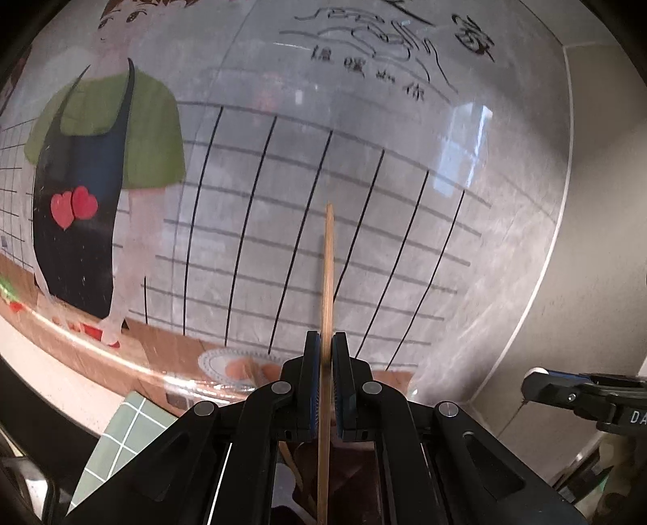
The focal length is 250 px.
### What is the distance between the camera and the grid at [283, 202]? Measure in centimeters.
16.8 cm

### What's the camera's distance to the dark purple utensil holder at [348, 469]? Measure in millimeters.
144 mm

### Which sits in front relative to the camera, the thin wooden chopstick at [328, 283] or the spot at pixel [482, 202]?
the thin wooden chopstick at [328, 283]

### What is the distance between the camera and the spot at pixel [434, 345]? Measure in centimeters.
23.8 cm

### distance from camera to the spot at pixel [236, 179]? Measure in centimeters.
15.7 cm

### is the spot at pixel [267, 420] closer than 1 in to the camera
no

